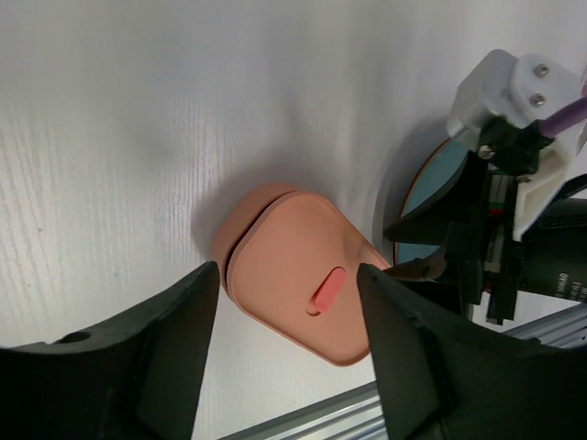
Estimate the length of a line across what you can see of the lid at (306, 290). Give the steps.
Real size ≈ 10.3 cm
Edges: (281, 333), (347, 221)
Apparent size = √((347 − 281)² + (333 − 221)²) = 130 px
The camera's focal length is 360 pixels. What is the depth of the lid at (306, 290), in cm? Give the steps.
Depth = focal length × real size ÷ apparent size = 360 × 10.3 ÷ 130 = 28.5 cm
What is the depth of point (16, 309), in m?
0.236
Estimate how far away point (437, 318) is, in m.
0.086
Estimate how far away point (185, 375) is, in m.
0.103
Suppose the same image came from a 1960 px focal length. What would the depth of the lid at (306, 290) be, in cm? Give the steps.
Depth = focal length × real size ÷ apparent size = 1960 × 10.3 ÷ 130 = 155.3 cm
